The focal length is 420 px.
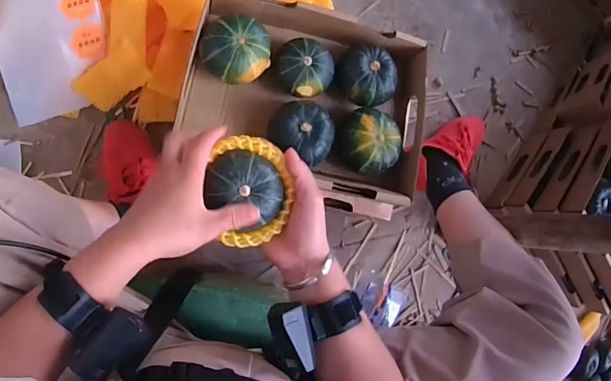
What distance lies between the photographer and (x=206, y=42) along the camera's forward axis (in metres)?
0.479

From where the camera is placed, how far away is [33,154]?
589mm

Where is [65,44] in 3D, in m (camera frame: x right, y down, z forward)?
(-0.362, -0.221, 0.542)

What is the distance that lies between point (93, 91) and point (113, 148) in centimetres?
9.9

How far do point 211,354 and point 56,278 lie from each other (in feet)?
0.524

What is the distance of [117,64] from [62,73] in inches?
3.80

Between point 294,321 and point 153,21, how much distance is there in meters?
0.476

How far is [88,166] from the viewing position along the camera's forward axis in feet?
2.003

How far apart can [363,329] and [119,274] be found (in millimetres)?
236

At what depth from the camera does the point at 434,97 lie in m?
0.799

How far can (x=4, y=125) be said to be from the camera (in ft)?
1.856

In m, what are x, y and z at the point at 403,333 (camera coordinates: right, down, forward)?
(0.129, 0.178, 0.503)

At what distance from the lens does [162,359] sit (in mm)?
345

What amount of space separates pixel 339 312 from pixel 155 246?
18.1 cm

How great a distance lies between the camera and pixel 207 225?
35.1cm

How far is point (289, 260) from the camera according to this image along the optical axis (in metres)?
0.406

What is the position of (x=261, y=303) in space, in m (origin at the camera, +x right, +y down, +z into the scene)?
(-0.050, 0.144, 0.525)

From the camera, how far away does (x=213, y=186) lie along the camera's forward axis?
1.250 ft
